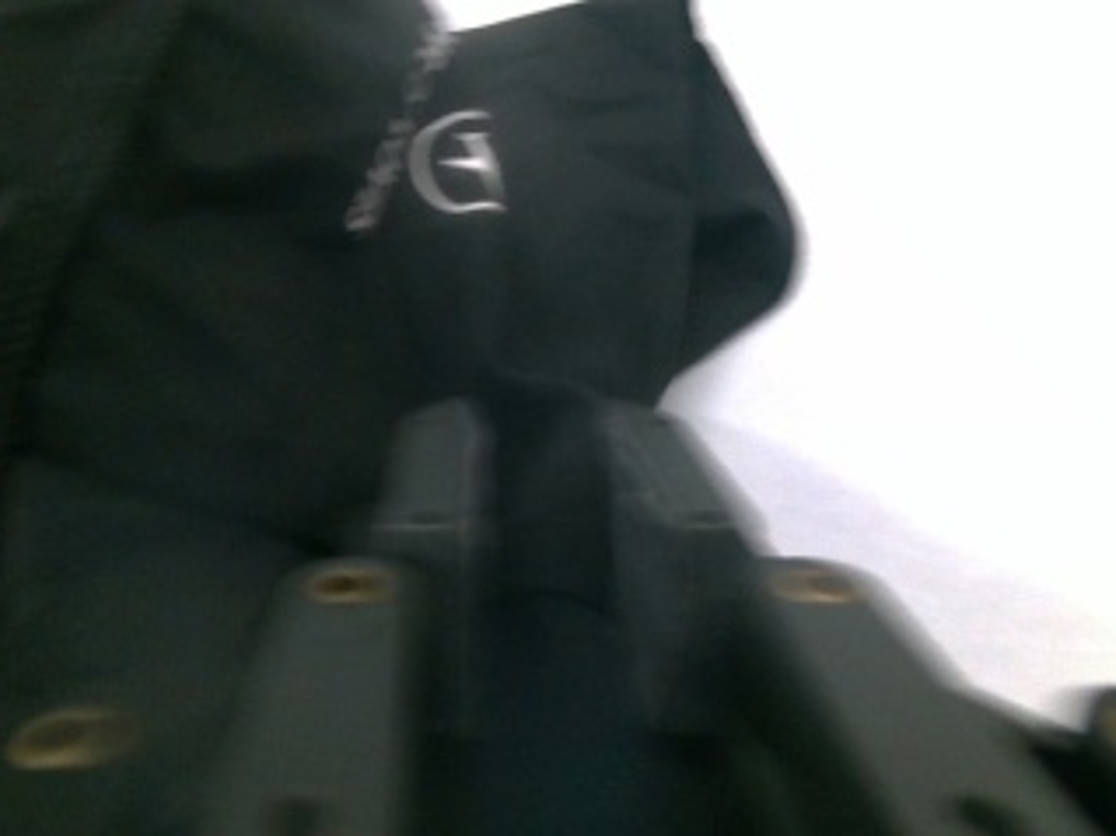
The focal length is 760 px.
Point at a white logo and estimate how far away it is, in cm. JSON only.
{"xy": [481, 201], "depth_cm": 15.1}
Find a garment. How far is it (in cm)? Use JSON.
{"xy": [564, 232], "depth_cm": 14.8}
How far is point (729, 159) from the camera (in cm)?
15.9
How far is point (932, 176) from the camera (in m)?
0.15
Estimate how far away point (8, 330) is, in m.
0.14
